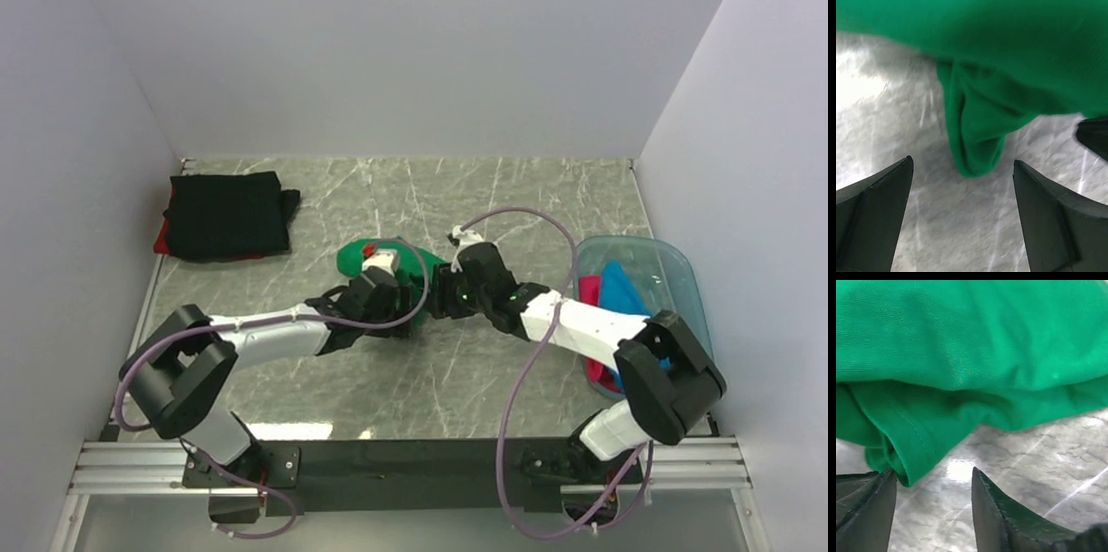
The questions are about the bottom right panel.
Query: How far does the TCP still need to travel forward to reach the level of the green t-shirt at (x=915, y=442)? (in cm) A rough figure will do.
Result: 1 cm from the fingertips.
